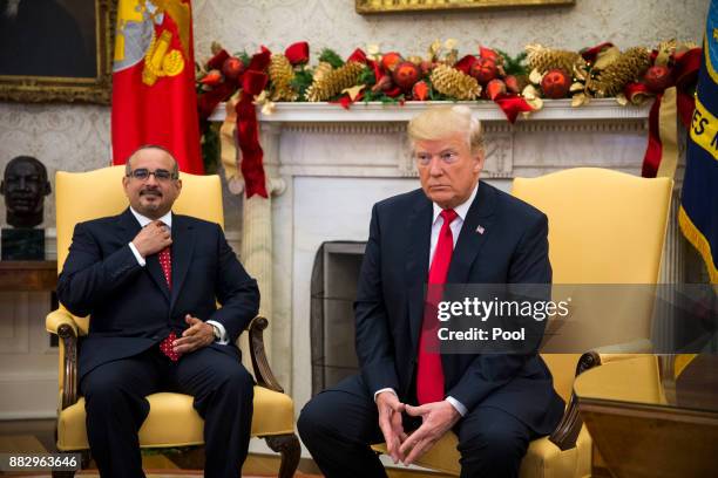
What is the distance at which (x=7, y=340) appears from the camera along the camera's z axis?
498 centimetres

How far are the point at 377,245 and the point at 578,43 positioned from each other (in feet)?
6.62

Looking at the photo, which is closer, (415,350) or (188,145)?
(415,350)

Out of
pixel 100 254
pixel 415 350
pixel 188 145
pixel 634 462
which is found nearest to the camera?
pixel 634 462

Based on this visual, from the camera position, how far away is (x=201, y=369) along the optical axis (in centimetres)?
317

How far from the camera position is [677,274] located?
4.02m

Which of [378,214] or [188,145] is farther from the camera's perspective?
[188,145]

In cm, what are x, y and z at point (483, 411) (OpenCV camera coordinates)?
(35, 48, 259)

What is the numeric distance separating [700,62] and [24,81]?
3342mm

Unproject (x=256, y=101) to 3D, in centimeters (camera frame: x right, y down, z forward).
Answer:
(-48, -65, 438)

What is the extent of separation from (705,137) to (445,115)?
51.1 inches

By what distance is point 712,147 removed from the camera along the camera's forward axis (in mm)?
3492

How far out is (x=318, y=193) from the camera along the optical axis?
466cm

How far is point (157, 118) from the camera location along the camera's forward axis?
434cm

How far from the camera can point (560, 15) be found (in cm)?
443

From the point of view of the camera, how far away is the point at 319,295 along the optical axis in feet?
15.3

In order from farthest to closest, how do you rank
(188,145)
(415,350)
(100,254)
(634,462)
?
(188,145) > (100,254) > (415,350) > (634,462)

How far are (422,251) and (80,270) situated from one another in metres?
1.26

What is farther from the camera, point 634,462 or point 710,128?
point 710,128

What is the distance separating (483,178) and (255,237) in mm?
1145

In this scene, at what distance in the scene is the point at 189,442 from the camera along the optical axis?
122 inches

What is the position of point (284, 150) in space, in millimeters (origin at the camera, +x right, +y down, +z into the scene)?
(-372, -443, 4668)

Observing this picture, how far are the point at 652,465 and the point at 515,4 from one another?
302cm
